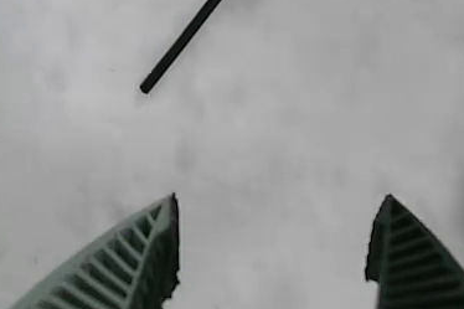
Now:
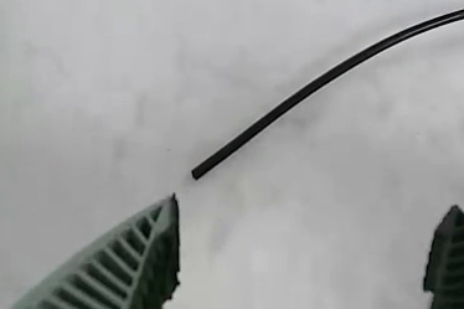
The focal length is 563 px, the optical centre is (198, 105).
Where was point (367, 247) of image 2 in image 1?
[351, 124]
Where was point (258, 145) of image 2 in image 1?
[207, 40]
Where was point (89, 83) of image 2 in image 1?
[8, 15]
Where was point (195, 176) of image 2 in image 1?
[144, 91]
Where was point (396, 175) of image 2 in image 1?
[369, 36]
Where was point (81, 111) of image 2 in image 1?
[7, 48]
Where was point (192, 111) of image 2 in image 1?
[126, 18]
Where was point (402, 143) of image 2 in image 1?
out of view
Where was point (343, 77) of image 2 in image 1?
out of view
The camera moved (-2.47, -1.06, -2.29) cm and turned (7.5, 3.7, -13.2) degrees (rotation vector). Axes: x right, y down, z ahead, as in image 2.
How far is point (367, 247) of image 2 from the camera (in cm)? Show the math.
Same point in image 1: (351, 124)
Lens distortion: small
Corrected for the turn = (351, 124) rotated by (-7.5, -3.7, 13.2) degrees = (298, 228)
Disparity in x = 298 - 367 = -69 px
Pixels from centre = 298 - 198 = 100 px
Depth = (focal length * move right - pixels from centre * move ahead) / disparity = (563 * (-2.47) - 100 * (-2.29)) / (-69) = (-1390.61 - (-229)) / (-69) = -1161.61 / (-69) = 16.8 cm
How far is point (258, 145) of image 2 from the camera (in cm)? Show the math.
Same point in image 1: (207, 40)
Lens distortion: small
Corrected for the turn = (207, 40) rotated by (-7.5, -3.7, 13.2) degrees = (177, 113)
Disparity in x = 177 - 258 = -81 px
Pixels from centre = 177 - 198 = -21 px
Depth = (focal length * move right - pixels from centre * move ahead) / disparity = (563 * (-2.47) - (-21) * (-2.29)) / (-81) = (-1390.61 - 48.09) / (-81) = -1438.7 / (-81) = 17.8 cm
